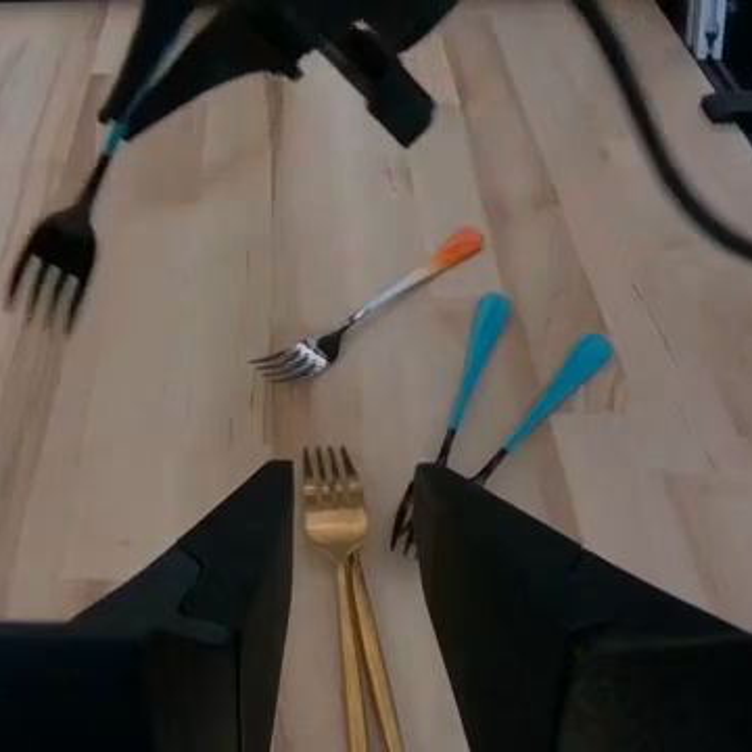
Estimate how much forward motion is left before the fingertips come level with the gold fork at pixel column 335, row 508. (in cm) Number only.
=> 16.0
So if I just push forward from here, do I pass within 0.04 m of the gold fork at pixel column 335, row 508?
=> no
